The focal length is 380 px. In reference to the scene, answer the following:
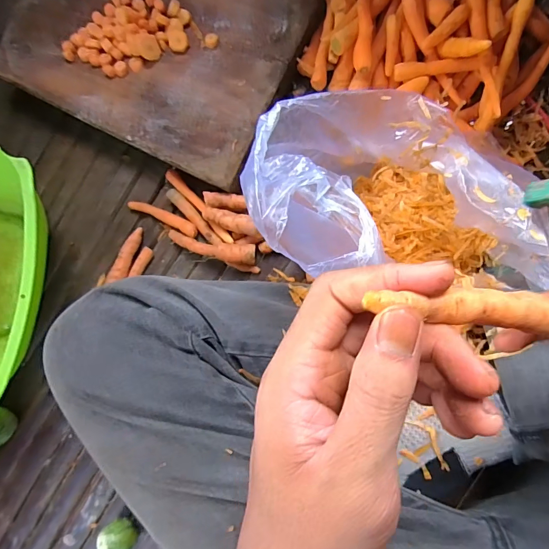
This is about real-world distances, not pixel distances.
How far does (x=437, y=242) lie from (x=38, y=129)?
0.465 m

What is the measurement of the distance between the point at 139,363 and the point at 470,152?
0.276 metres

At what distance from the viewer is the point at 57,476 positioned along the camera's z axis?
49.2 centimetres

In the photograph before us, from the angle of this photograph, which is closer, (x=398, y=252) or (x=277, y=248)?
(x=277, y=248)

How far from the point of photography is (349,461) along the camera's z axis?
0.360 ft

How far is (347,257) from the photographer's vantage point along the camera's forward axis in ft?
0.727

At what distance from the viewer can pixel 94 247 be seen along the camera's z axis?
48.4 centimetres

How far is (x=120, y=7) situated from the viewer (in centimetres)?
44.4

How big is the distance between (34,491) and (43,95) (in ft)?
1.472

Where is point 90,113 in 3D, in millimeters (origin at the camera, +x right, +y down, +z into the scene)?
(-183, -166, 447)

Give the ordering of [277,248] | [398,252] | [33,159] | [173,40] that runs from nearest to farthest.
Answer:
[277,248]
[398,252]
[173,40]
[33,159]

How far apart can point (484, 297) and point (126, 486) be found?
288 millimetres

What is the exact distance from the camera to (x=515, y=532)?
0.808 feet

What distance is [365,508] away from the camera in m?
0.106

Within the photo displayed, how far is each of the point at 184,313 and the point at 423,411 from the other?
8.27 inches

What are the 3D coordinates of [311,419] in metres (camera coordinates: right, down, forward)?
(0.014, 0.050, 0.128)

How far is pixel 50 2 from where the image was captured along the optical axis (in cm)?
46.4

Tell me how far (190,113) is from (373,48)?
0.654 ft

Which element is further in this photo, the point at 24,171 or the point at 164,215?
the point at 164,215

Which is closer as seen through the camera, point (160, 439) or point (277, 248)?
point (277, 248)

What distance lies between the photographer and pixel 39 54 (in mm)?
467

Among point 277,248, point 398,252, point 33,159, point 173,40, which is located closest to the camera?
point 277,248

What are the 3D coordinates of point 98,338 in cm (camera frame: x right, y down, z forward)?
(-12.0, 4.7, 29.6)
